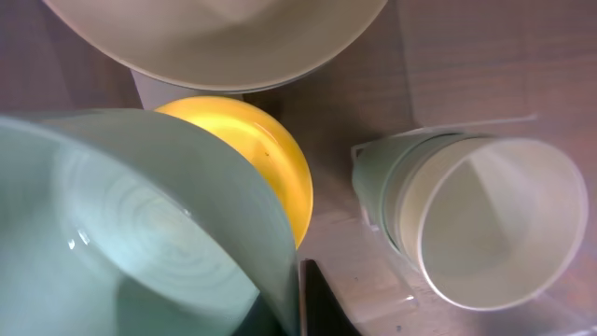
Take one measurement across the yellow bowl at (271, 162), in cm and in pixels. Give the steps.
Physical size ~ 9.0 cm
Opposite edges: (197, 97), (312, 209)
Apparent size = sqrt((312 - 197)**2 + (209 - 97)**2) = 161 px
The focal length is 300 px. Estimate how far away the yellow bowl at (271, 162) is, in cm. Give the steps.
Depth = focal length * physical size / apparent size = 300 * 9.0 / 161 = 16.8 cm
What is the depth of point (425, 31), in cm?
24.4
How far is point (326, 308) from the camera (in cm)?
6.3
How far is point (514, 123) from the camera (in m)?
0.27
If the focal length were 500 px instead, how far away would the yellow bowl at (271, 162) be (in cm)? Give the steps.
Depth = focal length * physical size / apparent size = 500 * 9.0 / 161 = 28.0 cm
